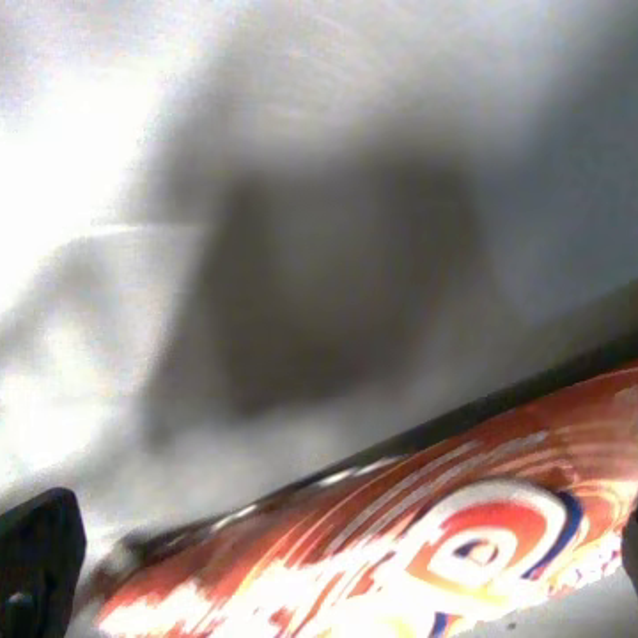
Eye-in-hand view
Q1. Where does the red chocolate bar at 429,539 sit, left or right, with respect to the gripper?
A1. Pretty sure it's right.

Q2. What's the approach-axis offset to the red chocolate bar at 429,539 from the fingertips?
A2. Approximately 9 millimeters.

